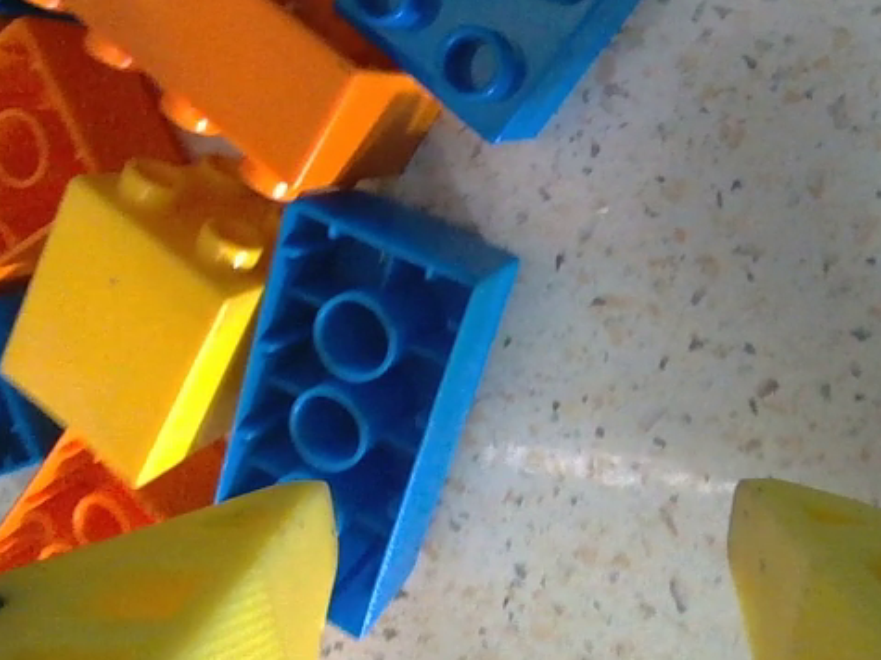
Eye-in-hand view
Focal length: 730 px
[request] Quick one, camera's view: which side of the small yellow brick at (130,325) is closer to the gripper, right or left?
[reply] right
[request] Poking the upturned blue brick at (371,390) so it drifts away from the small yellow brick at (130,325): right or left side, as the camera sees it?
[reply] left
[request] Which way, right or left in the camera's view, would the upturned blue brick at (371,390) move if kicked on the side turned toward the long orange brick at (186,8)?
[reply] right
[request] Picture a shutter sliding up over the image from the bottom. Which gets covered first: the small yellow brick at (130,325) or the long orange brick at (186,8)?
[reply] the small yellow brick
